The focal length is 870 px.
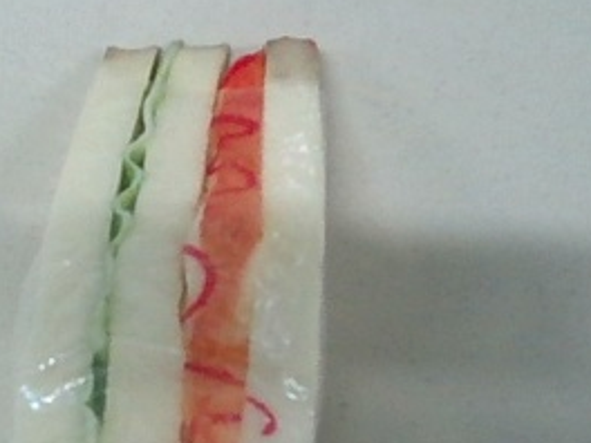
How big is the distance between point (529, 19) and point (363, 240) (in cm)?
5.9

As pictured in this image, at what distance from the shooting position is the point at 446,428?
8.22 inches

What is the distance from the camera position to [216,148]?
162mm

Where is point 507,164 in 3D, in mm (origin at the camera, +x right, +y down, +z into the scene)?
(46, -12, 200)

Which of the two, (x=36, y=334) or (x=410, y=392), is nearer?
(x=36, y=334)

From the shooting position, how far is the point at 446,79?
197 mm

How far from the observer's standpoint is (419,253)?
0.202 meters

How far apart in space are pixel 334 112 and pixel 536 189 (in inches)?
1.89

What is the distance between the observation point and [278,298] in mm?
141

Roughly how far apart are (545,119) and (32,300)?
118 mm

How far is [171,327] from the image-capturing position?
0.449 ft

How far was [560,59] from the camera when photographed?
0.647ft

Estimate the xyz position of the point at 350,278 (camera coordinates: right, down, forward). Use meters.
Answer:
(0.012, 0.013, 0.202)

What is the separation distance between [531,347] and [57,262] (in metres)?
0.116

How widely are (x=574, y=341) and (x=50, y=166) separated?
0.417ft

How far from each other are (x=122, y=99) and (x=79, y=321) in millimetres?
55

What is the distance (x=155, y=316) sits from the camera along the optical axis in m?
0.138

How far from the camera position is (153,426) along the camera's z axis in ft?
0.424

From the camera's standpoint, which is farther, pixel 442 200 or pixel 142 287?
pixel 442 200

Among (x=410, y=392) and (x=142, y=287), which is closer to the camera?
(x=142, y=287)

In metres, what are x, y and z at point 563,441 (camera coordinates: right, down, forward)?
(0.063, 0.053, 0.210)
